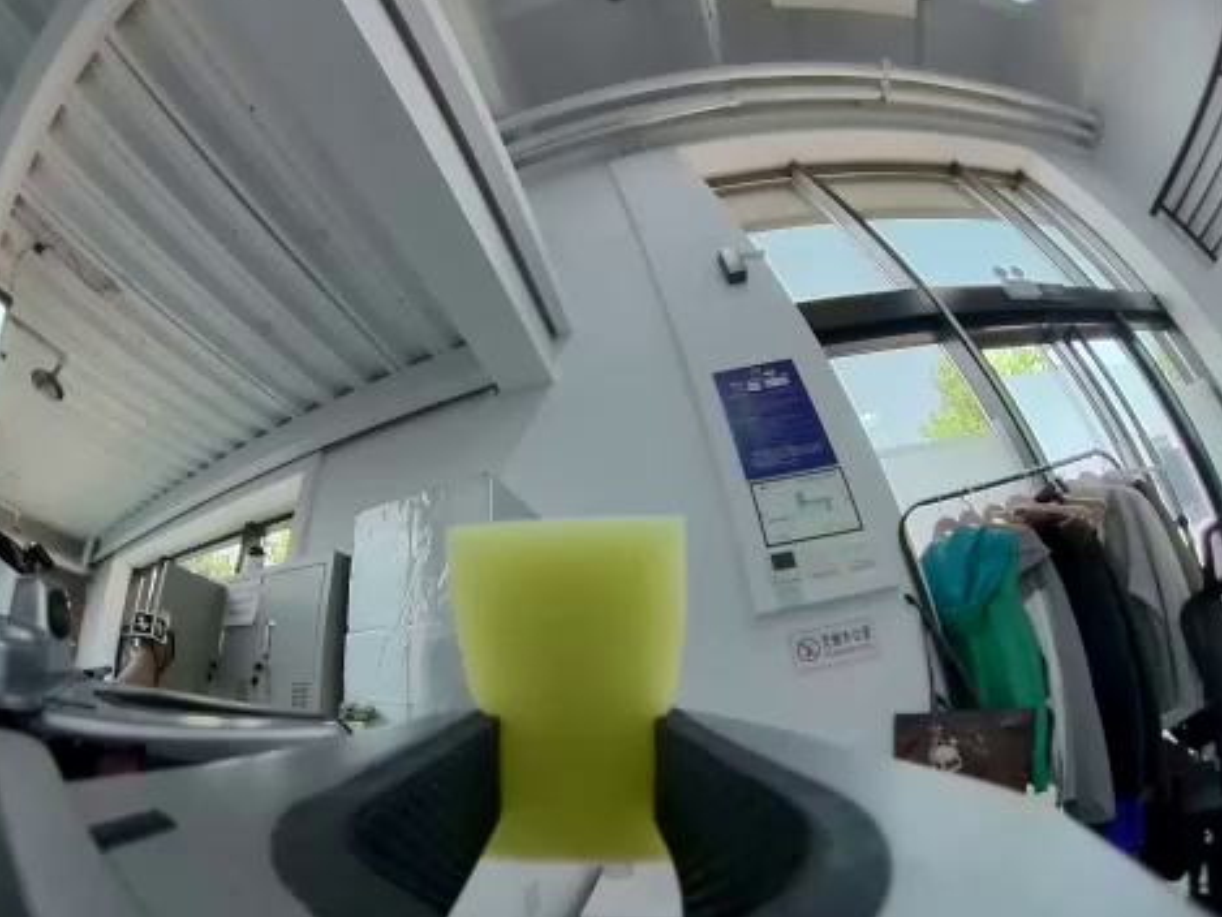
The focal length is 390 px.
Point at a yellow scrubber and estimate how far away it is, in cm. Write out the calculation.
Position in the image: (566, 610)
Opposite edges: (472, 690), (676, 690)
Span in pixels = 676 - 472 = 204 px
Physical span ≈ 5.5 cm
Depth = focal length * physical span / span in pixels = 390 * 5.5 / 204 = 10.5 cm
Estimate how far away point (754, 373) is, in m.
1.283
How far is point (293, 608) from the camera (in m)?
0.930
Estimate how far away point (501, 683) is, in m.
0.099
